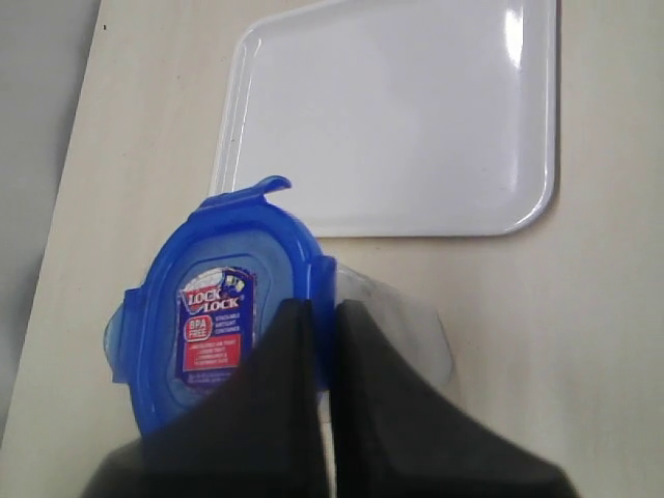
- depth of pixel (656, 273)
(in centimeters) Round it.
- 25 cm.
- camera to pixel (18, 109) distance pls
(in centimeters) Round it.
- 54 cm.
- is the camera less than 73 cm away from pixel (115, 201)
Return a boolean.
- True
- Pixel (387, 283): less than 56 cm from camera? Return a boolean.
- True
- What depth would a depth sensor at the camera report for pixel (191, 425)? (in centimeters) Round it.
- 7 cm.
- Estimate how far from the lens pixel (480, 135) is. (in centimeters) Round it.
- 32 cm.
